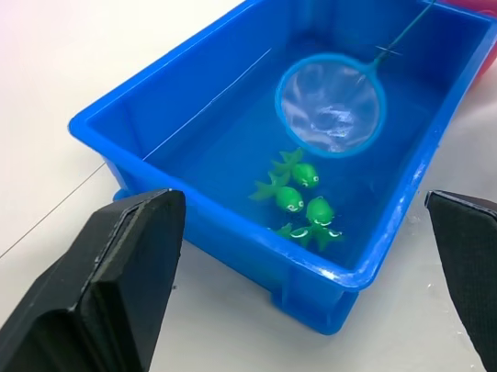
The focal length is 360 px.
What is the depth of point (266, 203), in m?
0.246
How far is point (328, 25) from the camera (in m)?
0.338
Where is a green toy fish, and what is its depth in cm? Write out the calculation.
Position in the image: (288, 199)
Edge pixels: (256, 182), (302, 198)
Apparent span = √((302 − 256)² + (198 − 182)²) = 49 px
Real span ≈ 3.5 cm
Distance = focal length × real span ÷ apparent span = 360 × 3.5 ÷ 49 = 25.7 cm
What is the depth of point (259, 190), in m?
0.250
